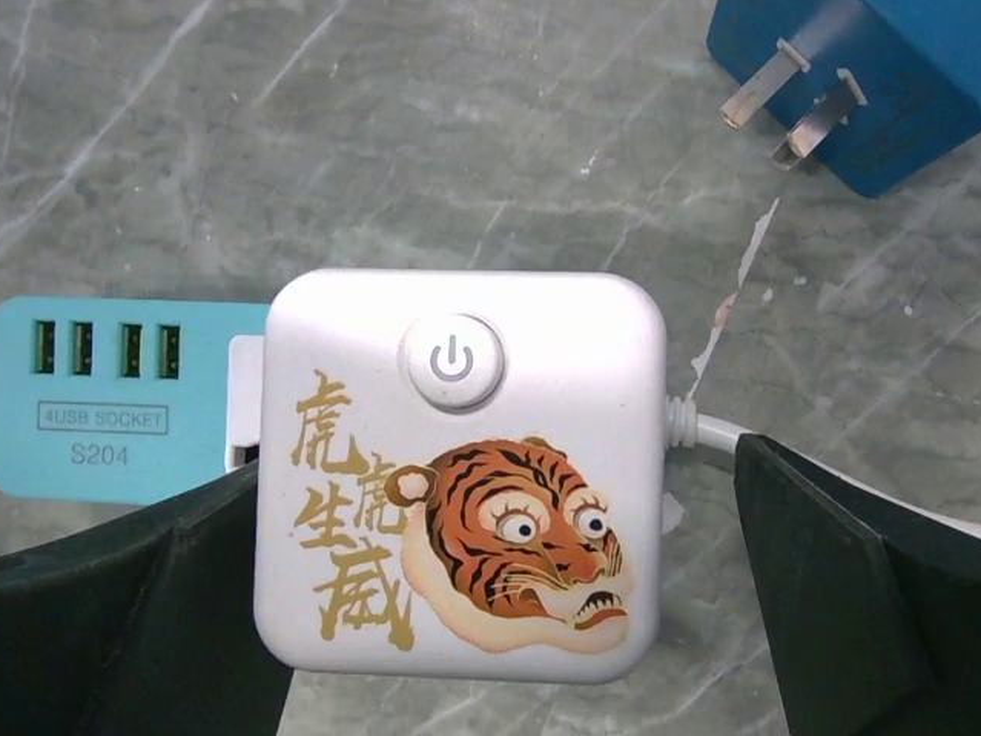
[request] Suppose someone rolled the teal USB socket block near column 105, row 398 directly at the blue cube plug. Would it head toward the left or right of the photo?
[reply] Right
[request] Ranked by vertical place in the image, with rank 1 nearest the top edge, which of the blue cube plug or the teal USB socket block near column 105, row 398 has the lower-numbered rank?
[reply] The blue cube plug
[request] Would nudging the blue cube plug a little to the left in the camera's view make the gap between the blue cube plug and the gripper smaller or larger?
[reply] Smaller
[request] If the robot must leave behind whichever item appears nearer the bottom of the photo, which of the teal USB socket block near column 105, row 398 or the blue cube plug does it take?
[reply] The blue cube plug
